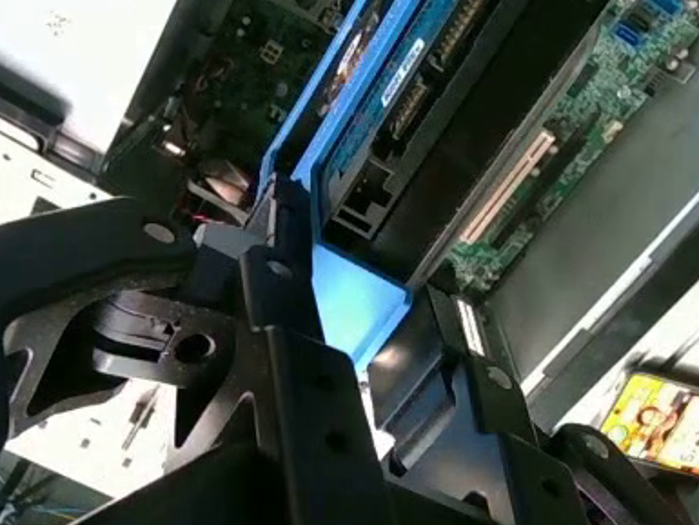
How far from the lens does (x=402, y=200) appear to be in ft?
0.49

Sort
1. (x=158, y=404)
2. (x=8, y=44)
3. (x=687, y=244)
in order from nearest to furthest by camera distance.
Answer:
(x=8, y=44)
(x=687, y=244)
(x=158, y=404)

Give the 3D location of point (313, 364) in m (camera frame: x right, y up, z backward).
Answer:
(-0.005, -0.013, -0.092)

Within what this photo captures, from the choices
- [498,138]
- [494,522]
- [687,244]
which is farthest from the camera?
[687,244]

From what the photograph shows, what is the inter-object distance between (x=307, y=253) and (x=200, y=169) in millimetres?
253

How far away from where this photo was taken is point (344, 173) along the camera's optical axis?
0.499 ft

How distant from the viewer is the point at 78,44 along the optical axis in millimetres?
305

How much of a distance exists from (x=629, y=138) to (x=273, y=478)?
42.9cm

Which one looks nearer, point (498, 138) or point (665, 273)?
point (498, 138)

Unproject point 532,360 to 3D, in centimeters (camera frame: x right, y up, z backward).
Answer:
(9.9, -5.3, -39.2)

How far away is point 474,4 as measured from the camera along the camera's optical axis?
13.8cm

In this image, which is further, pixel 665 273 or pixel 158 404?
pixel 158 404

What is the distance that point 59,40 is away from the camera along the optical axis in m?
0.30

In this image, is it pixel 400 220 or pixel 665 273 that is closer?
pixel 400 220

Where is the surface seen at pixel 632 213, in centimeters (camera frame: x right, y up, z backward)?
(15.2, 2.6, -39.8)

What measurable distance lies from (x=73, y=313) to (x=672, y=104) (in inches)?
16.50

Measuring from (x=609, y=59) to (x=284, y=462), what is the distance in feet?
1.40

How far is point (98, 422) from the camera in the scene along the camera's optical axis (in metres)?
0.58

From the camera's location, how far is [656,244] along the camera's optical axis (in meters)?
0.33

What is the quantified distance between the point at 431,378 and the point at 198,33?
356mm

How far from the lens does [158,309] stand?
10.2 centimetres

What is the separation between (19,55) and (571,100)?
12.44 inches

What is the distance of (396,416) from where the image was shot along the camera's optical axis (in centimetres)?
13.5
